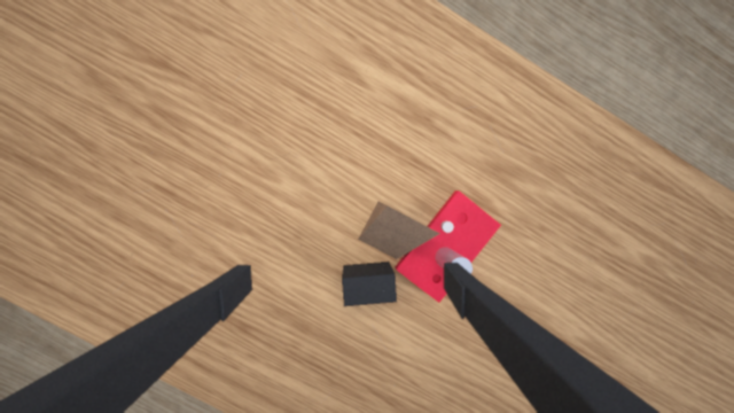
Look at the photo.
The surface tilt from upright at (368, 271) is 1 degree.
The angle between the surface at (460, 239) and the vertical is 90 degrees.
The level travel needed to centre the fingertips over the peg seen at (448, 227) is 12.0 cm.
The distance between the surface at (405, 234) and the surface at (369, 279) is 6.6 cm.
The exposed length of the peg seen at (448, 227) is 0.9 cm.
